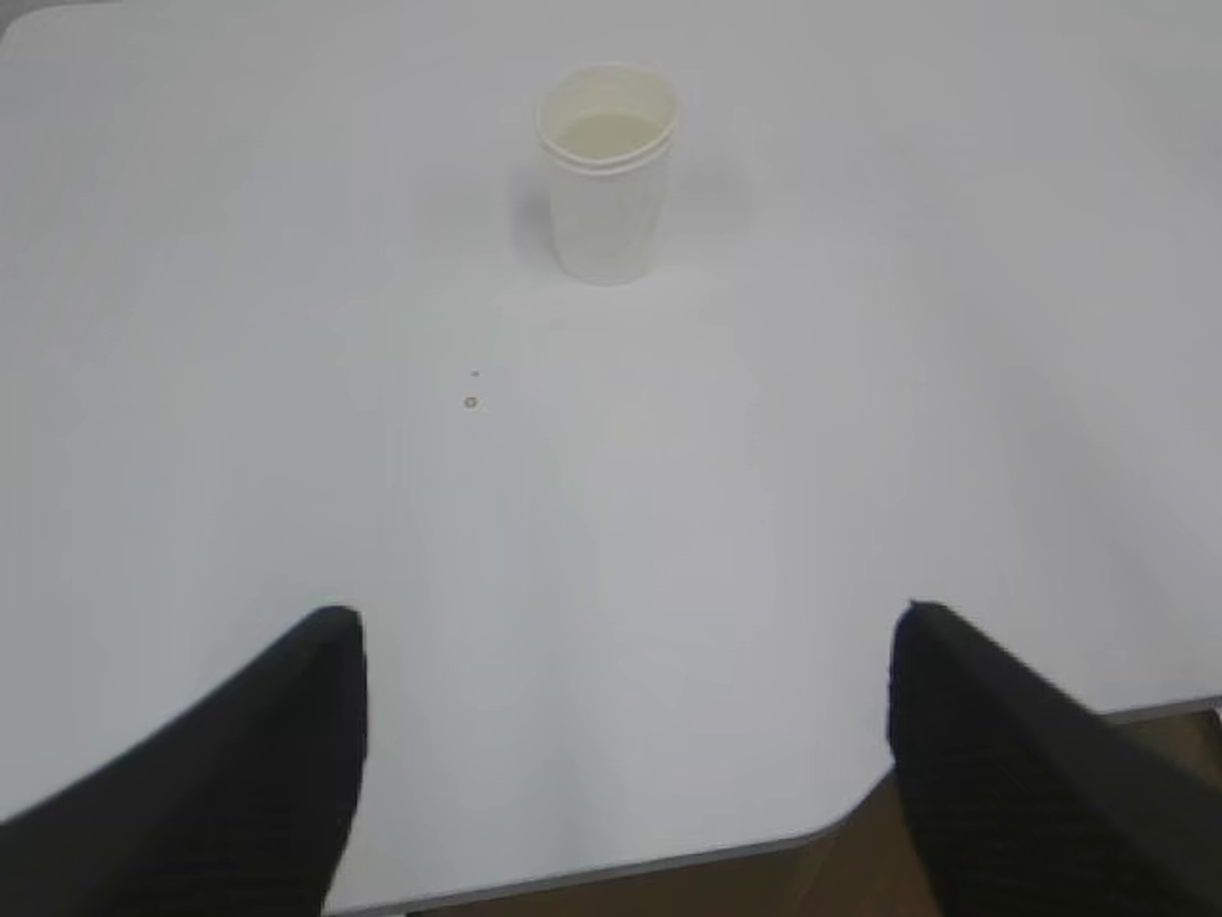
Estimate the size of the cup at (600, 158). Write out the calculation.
True size ≈ 10.6 cm
Edges: (583, 280), (613, 66)
Size in pixels = √((613 - 583)² + (280 - 66)²) = 216 px
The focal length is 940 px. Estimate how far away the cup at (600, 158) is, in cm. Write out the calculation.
Distance = focal length · true size / size in pixels = 940 · 10.6 / 216 = 46.1 cm
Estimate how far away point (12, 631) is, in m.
0.376
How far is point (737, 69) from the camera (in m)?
0.614
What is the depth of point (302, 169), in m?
0.551
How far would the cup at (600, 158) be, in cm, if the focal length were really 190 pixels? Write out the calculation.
Distance = focal length · true size / size in pixels = 190 · 10.6 / 216 = 9.3 cm
